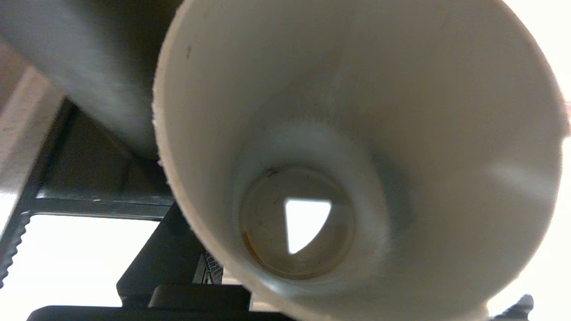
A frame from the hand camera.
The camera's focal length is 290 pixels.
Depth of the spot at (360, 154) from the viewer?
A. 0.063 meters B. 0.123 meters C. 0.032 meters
B
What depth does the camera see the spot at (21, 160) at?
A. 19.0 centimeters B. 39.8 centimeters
A
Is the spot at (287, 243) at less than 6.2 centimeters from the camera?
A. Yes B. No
B
